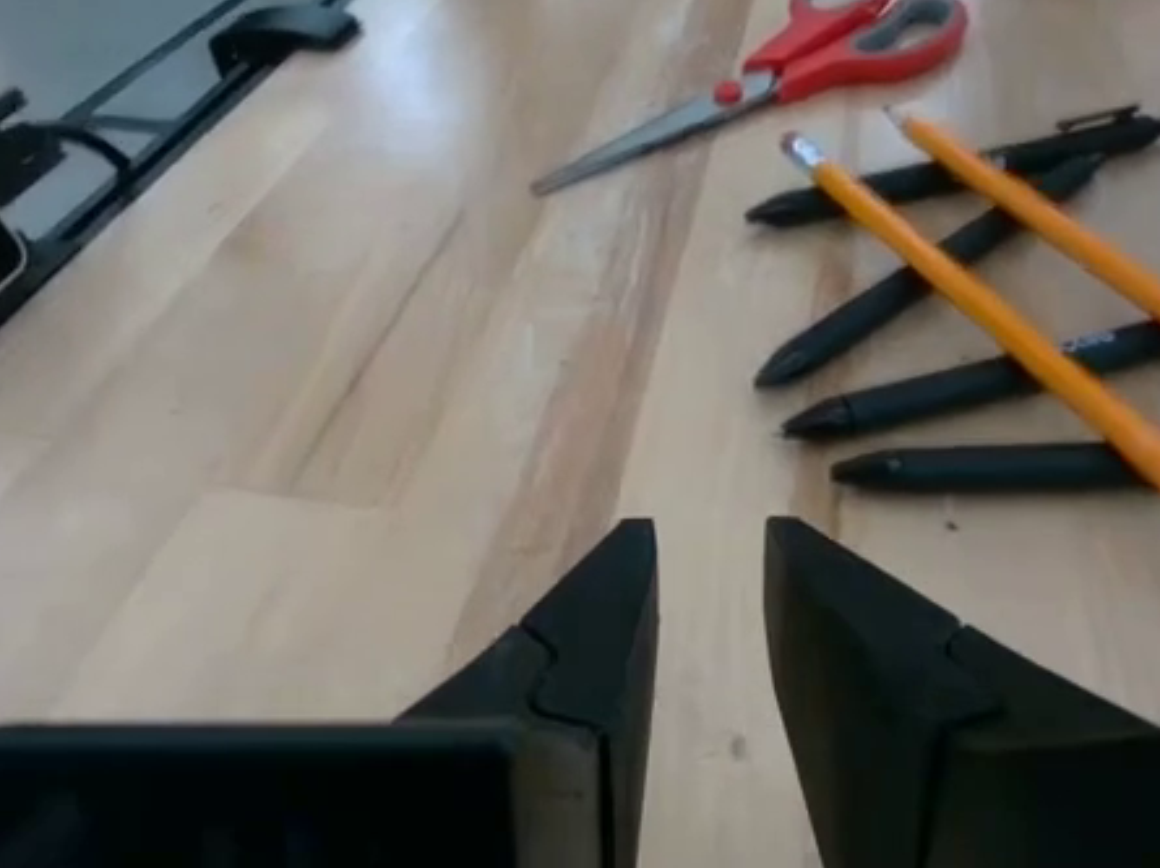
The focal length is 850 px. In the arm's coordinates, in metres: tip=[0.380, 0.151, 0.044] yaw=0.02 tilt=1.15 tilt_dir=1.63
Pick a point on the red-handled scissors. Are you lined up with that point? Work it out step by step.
Red-handled scissors: at (838, 48)
Spot straight below the gripper: (709, 730)
Gap right in the picture ≈ 0.063 m
Gap up in the picture ≈ 0.246 m
Picture right, in the arm's axes = (cos(yaw), sin(yaw)) = (cos(0.02), sin(0.02)) = (1.000, 0.020)
Picture up, in the arm's axes = (-sin(yaw), cos(yaw)) = (-0.020, 1.000)
Move = gap right × picture right + gap up × picture up = 0.063 × (1.000, 0.020) + 0.246 × (-0.020, 1.000) = (0.058, 0.247) m
Target = tip + move = (0.380, 0.151) + (0.058, 0.247) = (0.438, 0.398) m
Distance to move = √(0.058² + 0.247²) = 0.254 m
Lined up (within 0.02 m)? 0.254 ≥ 0.02, so no
